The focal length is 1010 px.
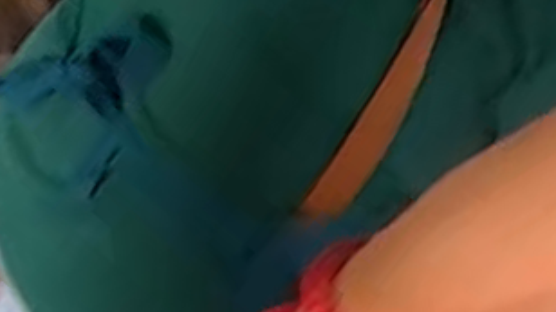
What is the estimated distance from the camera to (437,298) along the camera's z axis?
212 millimetres

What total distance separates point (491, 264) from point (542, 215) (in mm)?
14

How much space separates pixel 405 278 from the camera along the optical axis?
8.57 inches

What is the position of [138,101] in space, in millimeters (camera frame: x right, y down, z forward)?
(-93, -36, 664)

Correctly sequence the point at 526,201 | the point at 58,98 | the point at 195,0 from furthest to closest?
the point at 58,98
the point at 195,0
the point at 526,201

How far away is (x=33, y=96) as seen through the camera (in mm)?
721

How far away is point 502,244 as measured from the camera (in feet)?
0.656

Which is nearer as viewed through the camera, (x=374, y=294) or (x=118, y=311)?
(x=374, y=294)

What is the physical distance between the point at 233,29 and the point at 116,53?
8.1 cm

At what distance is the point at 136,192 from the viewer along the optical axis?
68.3 centimetres

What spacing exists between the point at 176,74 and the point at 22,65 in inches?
6.23

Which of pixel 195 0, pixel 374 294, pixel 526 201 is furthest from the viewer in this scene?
pixel 195 0

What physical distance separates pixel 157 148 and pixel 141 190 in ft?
0.107

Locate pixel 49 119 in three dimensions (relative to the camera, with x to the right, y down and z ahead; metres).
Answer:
(-0.166, -0.026, 0.722)

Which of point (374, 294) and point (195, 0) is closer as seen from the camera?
point (374, 294)

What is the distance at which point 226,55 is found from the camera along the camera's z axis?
2.107ft

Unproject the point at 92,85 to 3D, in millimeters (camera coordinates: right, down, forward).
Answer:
(-127, -48, 682)

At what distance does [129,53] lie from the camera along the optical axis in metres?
0.637

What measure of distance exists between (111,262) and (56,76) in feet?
0.451

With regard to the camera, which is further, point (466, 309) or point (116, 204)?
point (116, 204)

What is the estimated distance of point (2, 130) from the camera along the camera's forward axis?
0.767 meters

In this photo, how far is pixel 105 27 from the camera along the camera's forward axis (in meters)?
0.662
